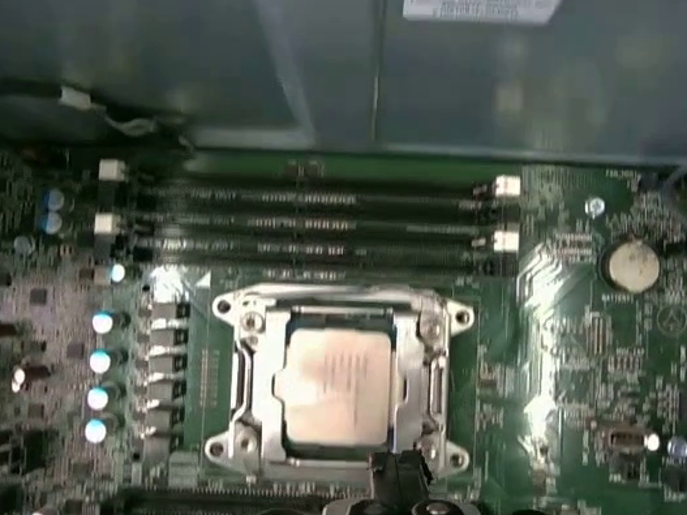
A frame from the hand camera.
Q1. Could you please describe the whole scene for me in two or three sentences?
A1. A green circuit board sits inside a grey metal case, seen from above. A processor in a silver metal frame is near the middle, with long dark memory slots above it and a round coin-like battery to the right. Part of a dark gripper is visible at the bottom edge.

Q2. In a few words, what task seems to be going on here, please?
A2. Computer hardware assembly or servicing

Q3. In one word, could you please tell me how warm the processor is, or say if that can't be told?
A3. Unknown

Q4. How far into the scene is the green motherboard @ 588,344, counting from the camera (centimetres)?
A4. 20.0

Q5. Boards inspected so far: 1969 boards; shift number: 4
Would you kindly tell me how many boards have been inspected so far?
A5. So far, 1969 boards have been inspected.

Q6. From this vantage point, how far off is the cpu @ 342,389 (centimetres)?
A6. 19.4

